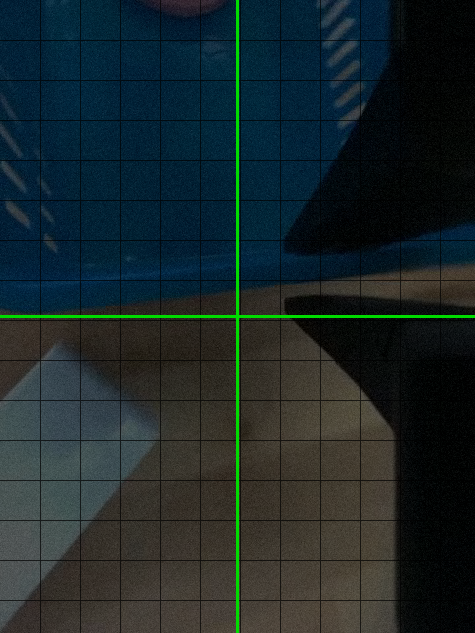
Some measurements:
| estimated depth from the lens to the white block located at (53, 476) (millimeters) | 101 |
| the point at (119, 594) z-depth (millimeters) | 117 |
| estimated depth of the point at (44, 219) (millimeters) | 110 |
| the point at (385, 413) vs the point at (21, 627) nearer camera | point at (385, 413) |
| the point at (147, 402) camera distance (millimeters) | 123 |
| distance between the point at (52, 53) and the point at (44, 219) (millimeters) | 48 |
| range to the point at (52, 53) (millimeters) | 116 |
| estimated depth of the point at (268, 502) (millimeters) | 132 |
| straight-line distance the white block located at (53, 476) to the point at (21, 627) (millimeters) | 44 |
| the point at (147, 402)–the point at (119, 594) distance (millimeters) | 52 |
